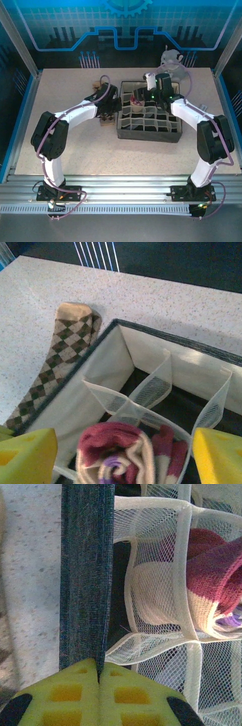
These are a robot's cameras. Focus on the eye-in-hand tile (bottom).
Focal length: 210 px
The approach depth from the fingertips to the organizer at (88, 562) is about 3 cm.
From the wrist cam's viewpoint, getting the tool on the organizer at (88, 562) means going up.
